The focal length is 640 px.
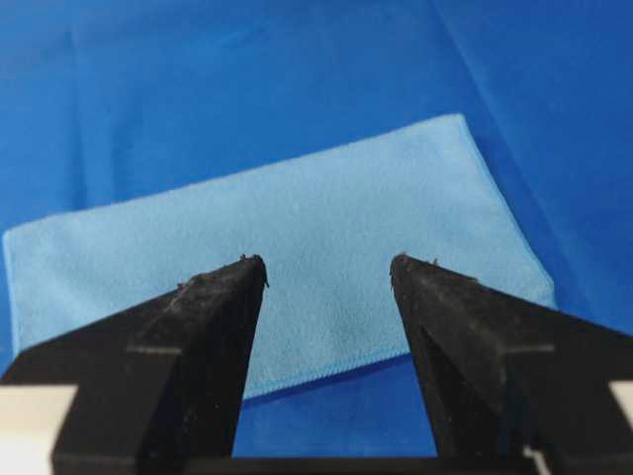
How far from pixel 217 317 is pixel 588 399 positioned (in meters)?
0.06

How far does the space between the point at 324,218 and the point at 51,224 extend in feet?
0.55

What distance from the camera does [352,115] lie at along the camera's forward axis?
43.2 centimetres

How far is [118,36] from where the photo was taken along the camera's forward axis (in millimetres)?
489

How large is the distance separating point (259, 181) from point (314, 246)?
6.0 centimetres

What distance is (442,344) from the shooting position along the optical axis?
0.12 metres

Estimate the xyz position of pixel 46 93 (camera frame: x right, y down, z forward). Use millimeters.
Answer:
(-192, -111, 462)

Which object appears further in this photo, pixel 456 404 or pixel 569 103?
pixel 569 103

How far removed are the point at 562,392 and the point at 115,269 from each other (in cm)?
32.9

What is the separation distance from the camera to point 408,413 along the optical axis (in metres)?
0.32

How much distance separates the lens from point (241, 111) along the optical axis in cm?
44.1

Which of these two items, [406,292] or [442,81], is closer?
[406,292]

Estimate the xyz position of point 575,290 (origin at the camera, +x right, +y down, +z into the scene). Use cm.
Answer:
(14.4, 2.4, 35.4)

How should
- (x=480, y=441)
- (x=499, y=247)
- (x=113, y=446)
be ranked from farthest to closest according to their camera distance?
(x=499, y=247)
(x=480, y=441)
(x=113, y=446)

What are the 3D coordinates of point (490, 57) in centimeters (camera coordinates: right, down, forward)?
(12.5, -13.4, 45.4)

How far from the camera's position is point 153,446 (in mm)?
78

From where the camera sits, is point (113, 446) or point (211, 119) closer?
point (113, 446)

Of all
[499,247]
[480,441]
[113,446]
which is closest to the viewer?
[113,446]

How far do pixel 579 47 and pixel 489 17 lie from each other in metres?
0.07

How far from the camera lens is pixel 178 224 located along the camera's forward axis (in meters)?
0.39

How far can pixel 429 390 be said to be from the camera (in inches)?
5.01

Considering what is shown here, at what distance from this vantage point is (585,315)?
0.34 meters

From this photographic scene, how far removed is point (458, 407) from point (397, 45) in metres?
0.39
